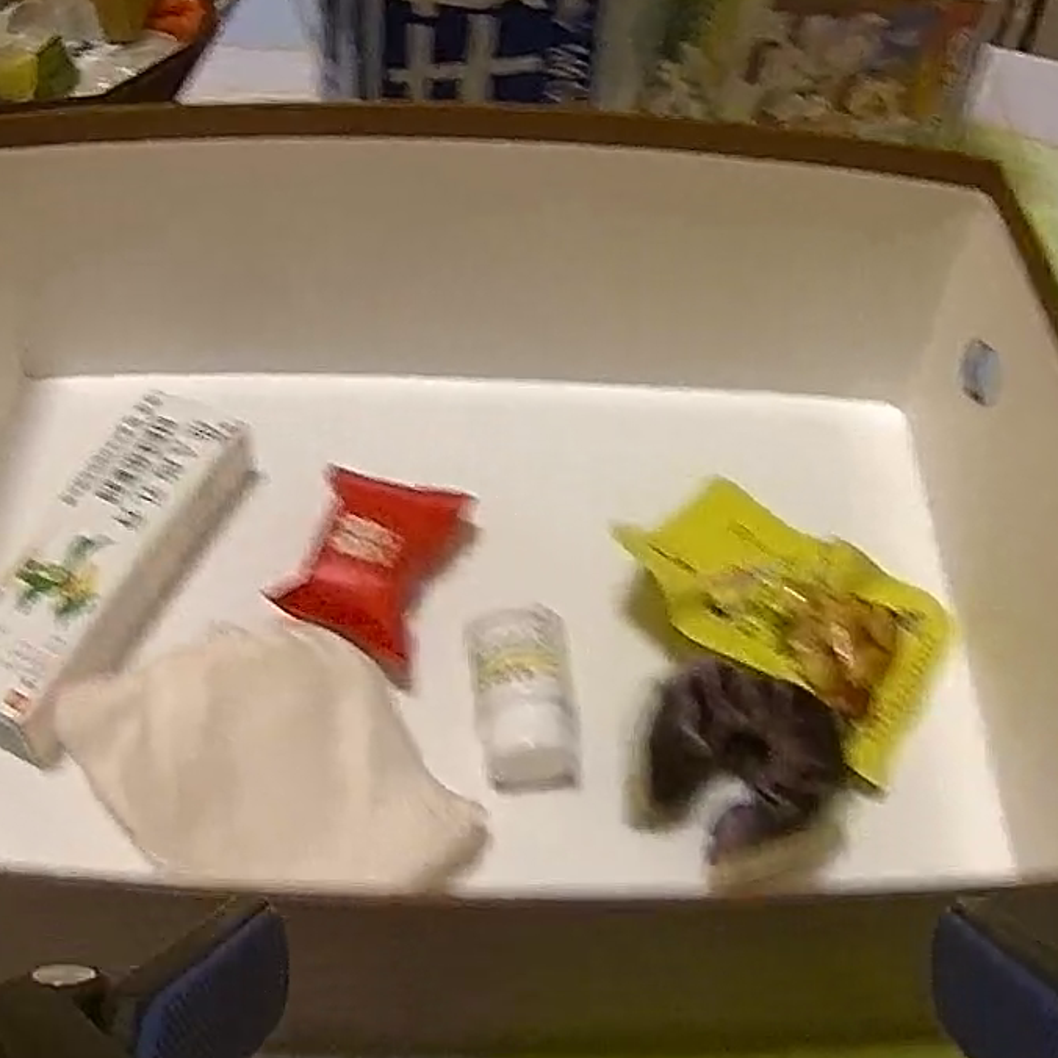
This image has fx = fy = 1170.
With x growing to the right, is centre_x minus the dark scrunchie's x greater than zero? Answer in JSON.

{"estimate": "no"}

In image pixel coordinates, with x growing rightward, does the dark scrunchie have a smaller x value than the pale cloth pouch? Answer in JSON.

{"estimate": "no"}

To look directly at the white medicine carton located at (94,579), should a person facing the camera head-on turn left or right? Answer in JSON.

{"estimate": "right"}

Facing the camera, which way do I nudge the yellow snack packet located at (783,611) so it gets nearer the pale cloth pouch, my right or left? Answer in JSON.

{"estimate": "right"}

